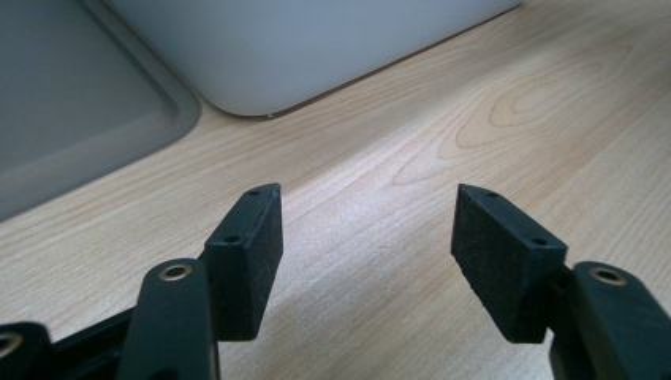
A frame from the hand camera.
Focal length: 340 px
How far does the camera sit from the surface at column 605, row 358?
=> 4.8cm.
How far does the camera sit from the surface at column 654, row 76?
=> 23.7cm.
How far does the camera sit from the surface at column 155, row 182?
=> 14.3cm.
